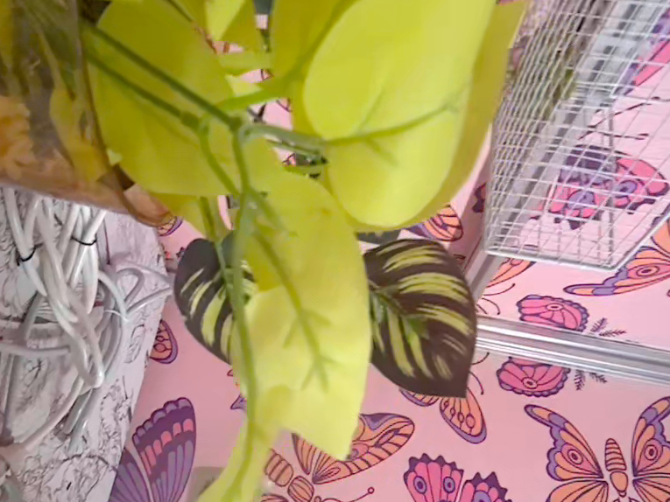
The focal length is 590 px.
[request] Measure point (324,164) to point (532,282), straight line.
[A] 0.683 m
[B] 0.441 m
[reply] [A] 0.683 m
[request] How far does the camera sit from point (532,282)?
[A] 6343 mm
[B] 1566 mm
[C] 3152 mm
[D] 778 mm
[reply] [D] 778 mm
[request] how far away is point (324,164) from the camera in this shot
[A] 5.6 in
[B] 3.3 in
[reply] [A] 5.6 in
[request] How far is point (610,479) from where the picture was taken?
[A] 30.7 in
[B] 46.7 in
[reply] [A] 30.7 in
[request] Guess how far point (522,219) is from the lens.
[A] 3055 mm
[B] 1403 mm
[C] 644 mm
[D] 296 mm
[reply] [C] 644 mm
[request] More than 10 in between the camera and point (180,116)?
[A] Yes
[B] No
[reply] [B] No
